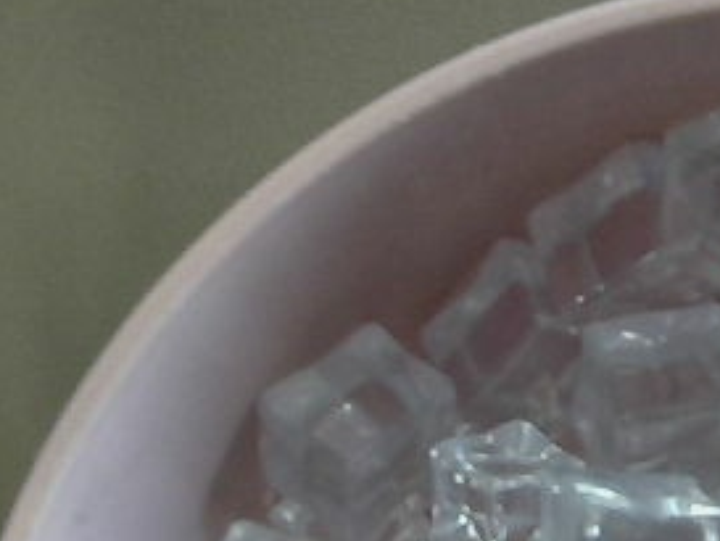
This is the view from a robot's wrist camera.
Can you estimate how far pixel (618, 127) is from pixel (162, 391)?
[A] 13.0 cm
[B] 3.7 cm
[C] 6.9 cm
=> C
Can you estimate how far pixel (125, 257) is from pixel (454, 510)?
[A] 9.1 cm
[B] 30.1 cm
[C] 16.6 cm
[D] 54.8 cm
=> A
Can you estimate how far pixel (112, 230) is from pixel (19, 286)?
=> 2.1 cm
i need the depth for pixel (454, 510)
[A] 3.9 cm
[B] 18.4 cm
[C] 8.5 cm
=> B
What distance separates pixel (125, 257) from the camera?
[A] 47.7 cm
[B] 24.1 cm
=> B
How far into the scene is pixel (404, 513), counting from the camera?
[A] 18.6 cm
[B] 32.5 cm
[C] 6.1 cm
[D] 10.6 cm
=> A
